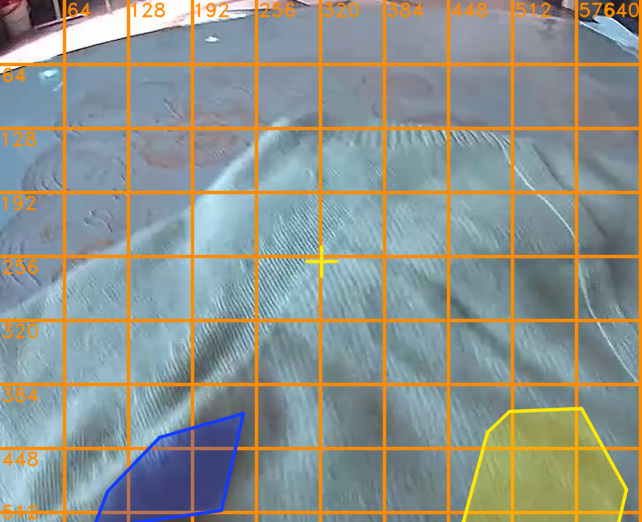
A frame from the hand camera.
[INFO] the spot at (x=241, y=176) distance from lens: 0.311 m
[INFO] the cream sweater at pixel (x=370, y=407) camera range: 0.194 m
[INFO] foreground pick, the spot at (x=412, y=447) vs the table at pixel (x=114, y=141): The spot at (x=412, y=447)
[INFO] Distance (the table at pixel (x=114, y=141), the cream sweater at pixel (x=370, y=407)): 0.292 m
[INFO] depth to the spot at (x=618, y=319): 0.227 m
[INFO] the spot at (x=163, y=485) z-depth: 0.170 m
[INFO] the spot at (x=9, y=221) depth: 0.318 m
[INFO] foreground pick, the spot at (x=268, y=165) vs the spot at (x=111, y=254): The spot at (x=111, y=254)
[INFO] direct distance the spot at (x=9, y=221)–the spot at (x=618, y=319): 0.353 m
